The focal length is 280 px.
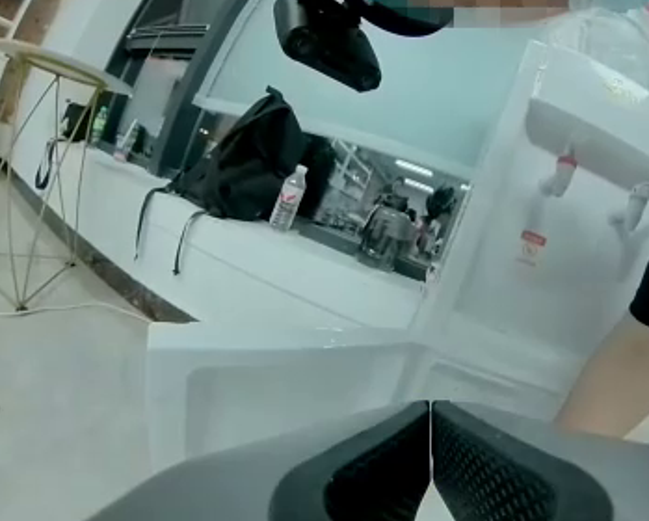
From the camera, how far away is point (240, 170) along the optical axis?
1.048 metres

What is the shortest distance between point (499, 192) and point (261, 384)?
36.2cm

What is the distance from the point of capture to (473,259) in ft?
1.088

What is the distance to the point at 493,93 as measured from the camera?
911mm

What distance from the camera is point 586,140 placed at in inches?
10.11

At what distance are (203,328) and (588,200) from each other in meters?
0.487

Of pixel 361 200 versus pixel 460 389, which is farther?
pixel 361 200

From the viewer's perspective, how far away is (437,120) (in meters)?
1.024

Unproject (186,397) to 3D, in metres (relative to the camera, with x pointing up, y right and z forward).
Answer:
(-0.109, -0.120, 0.227)

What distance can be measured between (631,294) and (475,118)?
3.219 feet

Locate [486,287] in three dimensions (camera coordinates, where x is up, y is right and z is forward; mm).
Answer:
(-37, 213, 330)

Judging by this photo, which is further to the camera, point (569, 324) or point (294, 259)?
point (294, 259)

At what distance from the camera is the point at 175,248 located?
97.8 centimetres

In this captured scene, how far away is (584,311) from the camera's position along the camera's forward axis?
274 millimetres

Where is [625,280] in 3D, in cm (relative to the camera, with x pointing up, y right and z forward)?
(-2.8, 42.0, 24.5)

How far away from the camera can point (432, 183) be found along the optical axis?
1082 millimetres

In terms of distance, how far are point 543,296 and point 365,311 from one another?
46.7 cm

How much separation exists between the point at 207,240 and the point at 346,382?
2.463 feet

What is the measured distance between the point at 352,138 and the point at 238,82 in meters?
0.694

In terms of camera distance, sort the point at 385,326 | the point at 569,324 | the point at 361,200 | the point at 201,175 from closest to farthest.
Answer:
the point at 569,324
the point at 385,326
the point at 201,175
the point at 361,200

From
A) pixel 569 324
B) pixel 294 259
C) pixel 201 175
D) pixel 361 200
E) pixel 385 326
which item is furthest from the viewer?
pixel 361 200

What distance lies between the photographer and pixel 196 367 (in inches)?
8.86

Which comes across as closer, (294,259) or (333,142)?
(294,259)
